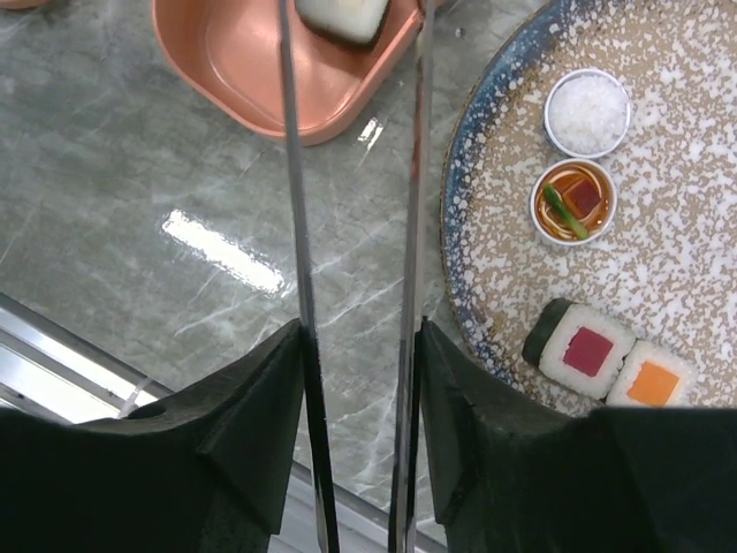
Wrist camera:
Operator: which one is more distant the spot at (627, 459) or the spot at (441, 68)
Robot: That's the spot at (441, 68).
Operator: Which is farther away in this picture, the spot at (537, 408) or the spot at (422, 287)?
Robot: The spot at (422, 287) is farther.
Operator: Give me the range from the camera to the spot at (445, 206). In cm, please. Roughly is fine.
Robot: 23 cm.
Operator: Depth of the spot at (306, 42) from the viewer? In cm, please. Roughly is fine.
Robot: I'd say 24 cm.
